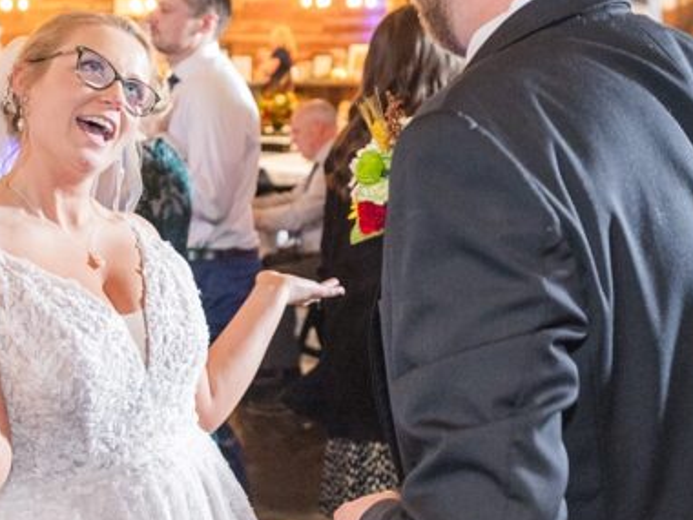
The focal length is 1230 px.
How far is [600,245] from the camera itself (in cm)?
103

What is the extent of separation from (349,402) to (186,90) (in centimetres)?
157

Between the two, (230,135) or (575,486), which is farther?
(230,135)

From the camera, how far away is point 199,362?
75.4 inches

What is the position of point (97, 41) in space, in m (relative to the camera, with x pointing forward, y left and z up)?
(1.81, 0.37, 0.33)

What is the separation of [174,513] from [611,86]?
100 cm

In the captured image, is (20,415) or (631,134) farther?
(20,415)

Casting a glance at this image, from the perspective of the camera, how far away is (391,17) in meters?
2.61

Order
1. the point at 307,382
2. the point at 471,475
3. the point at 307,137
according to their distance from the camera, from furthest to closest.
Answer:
the point at 307,137 → the point at 307,382 → the point at 471,475

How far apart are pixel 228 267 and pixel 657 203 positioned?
9.99 feet

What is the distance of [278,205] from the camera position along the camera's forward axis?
160 inches

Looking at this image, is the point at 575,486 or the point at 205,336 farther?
the point at 205,336

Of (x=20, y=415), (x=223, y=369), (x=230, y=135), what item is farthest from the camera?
(x=230, y=135)

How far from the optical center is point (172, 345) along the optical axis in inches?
72.4

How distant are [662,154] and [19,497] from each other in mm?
1037

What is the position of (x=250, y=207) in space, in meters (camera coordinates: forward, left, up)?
(4.09, 0.32, 0.18)

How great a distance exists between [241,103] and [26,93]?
221 cm

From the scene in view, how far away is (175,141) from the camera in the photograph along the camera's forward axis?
4005 millimetres

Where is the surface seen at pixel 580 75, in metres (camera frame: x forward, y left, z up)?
(1.07, -0.20, 0.16)

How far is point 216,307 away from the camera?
13.1 ft

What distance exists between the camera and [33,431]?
5.55ft

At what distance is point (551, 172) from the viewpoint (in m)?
1.00

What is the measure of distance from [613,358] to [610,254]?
9cm
